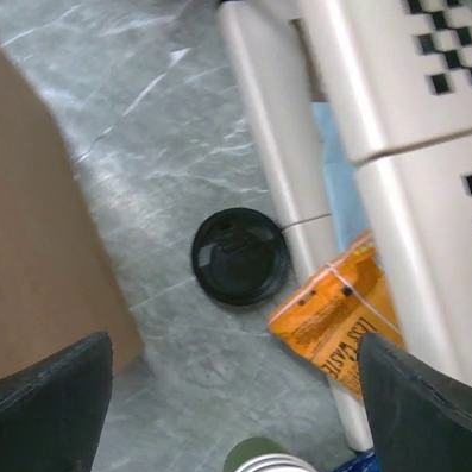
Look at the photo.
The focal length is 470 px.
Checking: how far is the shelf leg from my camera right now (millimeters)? The shelf leg sits about 456 mm away.
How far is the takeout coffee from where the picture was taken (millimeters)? Depth: 447 mm.
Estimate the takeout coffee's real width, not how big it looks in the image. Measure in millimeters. Looks like 93 mm.
